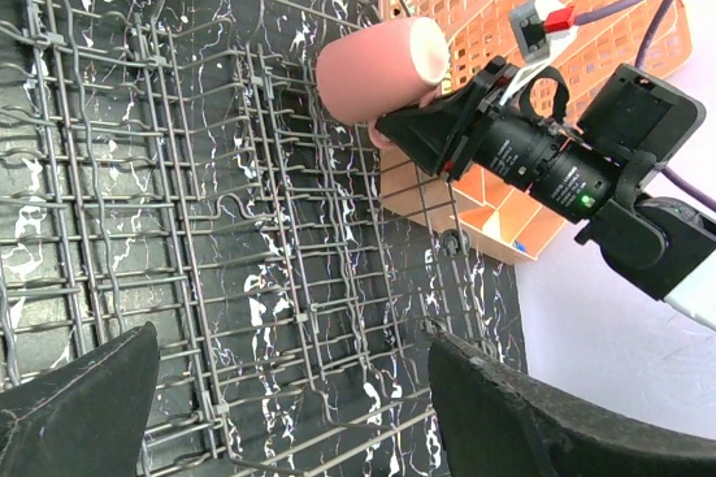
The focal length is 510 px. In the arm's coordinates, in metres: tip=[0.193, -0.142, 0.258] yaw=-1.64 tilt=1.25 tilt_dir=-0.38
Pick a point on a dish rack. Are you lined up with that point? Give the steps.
Dish rack: at (152, 169)
Where the gripper would land if it went straight down: (35, 375)
Gap right in the picture ≈ 0.067 m
Gap up in the picture ≈ 0.166 m
Picture right, in the arm's axes = (cos(yaw), sin(yaw)) = (cos(-1.64), sin(-1.64)) = (-0.069, -0.998)
Picture up, in the arm's axes = (-sin(yaw), cos(yaw)) = (0.998, -0.069)
Move = gap right × picture right + gap up × picture up = 0.067 × (-0.069, -0.998) + 0.166 × (0.998, -0.069) = (0.161, -0.078) m
Goal = tip + move = (0.193, -0.142) + (0.161, -0.078) = (0.354, -0.220) m
Distance to move = √(0.161² + (-0.078)²) = 0.179 m
Lined up (within 0.02 m)? 0.179 ≥ 0.02, so no
